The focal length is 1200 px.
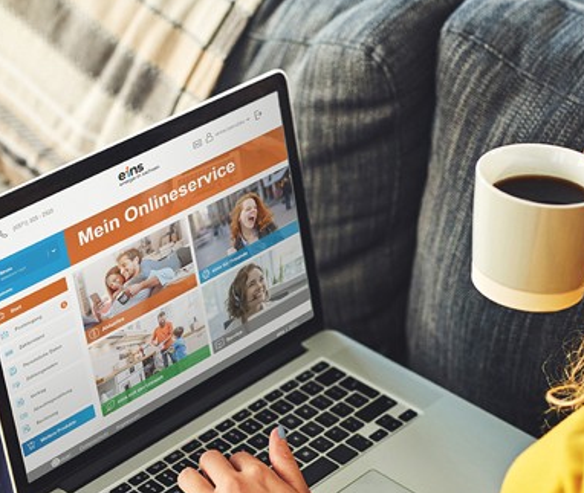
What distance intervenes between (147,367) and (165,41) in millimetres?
609

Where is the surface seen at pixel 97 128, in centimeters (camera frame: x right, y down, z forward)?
(-28, -17, 175)

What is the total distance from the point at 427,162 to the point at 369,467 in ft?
1.41

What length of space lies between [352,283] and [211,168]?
370 mm

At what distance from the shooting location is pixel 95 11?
1754 millimetres

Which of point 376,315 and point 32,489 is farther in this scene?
point 376,315

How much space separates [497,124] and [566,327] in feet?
0.78

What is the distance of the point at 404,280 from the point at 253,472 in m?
0.51

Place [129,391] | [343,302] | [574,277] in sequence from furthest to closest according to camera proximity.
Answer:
[343,302] > [129,391] > [574,277]

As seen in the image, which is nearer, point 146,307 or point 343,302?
point 146,307

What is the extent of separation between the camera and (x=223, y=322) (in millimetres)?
1251

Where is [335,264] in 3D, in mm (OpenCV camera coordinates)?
(55, 23, 1498)

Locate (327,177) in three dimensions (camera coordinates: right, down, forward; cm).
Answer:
(4, -8, 146)

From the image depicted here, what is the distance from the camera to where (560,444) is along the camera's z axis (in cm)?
84

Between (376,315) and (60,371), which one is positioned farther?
(376,315)

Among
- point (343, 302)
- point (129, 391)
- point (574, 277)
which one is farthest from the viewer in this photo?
point (343, 302)

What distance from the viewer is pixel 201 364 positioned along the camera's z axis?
125 cm

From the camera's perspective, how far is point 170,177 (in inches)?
45.6

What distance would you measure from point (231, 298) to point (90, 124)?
60 centimetres

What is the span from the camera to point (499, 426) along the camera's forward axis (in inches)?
49.8

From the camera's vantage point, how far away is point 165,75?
1651 mm

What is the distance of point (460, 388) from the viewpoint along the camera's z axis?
139cm

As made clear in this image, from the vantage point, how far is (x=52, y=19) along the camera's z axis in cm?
181
